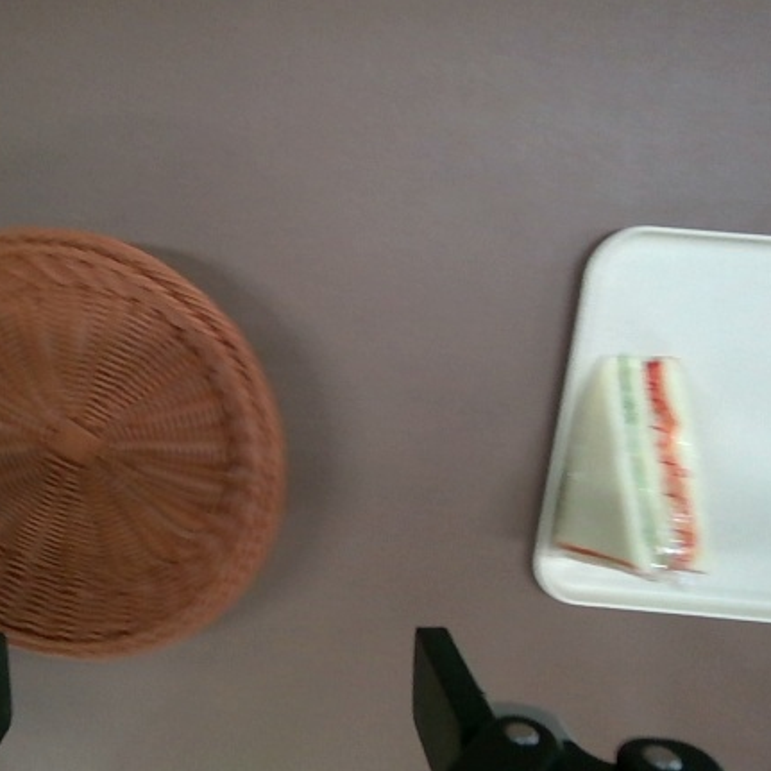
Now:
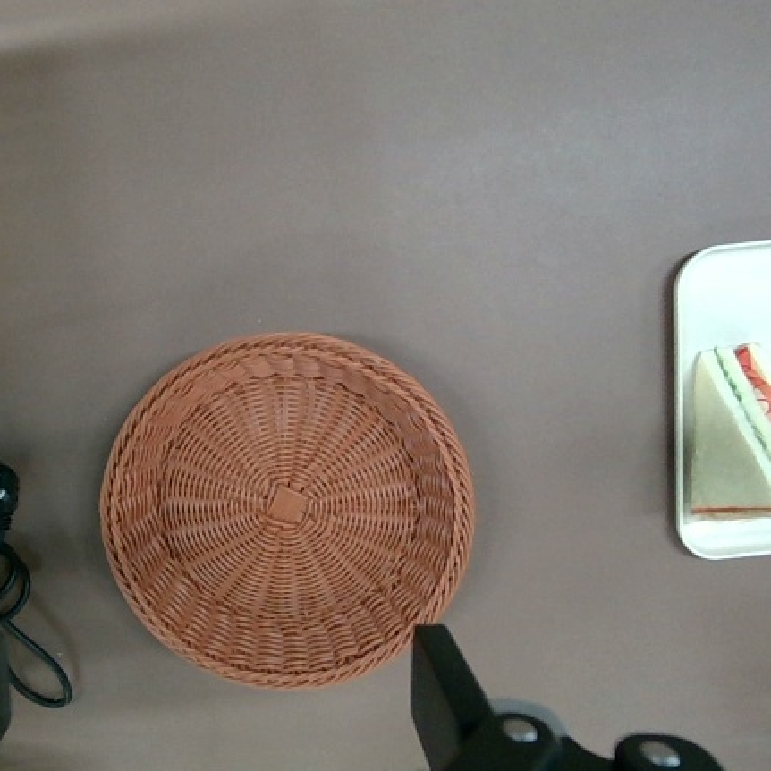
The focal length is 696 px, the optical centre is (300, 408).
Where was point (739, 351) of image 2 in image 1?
[650, 364]
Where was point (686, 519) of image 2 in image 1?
[547, 551]
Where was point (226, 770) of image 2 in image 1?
out of view
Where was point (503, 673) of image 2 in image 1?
[308, 682]
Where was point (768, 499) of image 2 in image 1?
[624, 551]
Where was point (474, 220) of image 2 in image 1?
[355, 139]
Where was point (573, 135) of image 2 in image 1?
[496, 50]
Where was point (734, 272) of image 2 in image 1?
[665, 266]
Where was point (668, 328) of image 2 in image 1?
[571, 320]
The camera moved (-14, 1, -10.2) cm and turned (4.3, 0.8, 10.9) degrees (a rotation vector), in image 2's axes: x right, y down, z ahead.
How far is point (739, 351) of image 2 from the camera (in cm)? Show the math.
Match in image 1: (650, 364)
Lens distortion: small
Corrected for the turn = (650, 364) rotated by (-4.3, -0.8, -10.9) degrees = (627, 352)
Shift in x = 627 - 739 = -112 px
Pixels from centre = 627 - 300 = 327 px
Depth = (focal length · move right - pixels from centre · move ahead) / shift = (696 · (-14) - 327 · (-10.2)) / (-112) = (-9744 - (-3335.4)) / (-112) = -6408.6 / (-112) = 57.2 cm
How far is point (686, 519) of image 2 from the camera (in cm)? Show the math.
Match in image 1: (547, 551)
Lens distortion: small
Corrected for the turn = (547, 551) rotated by (-4.3, -0.8, -10.9) degrees = (568, 556)
Shift in x = 568 - 686 = -118 px
Pixels from centre = 568 - 300 = 268 px
Depth = (focal length · move right - pixels from centre · move ahead) / shift = (696 · (-14) - 268 · (-10.2)) / (-118) = (-9744 - (-2733.6)) / (-118) = -7010.4 / (-118) = 59.4 cm
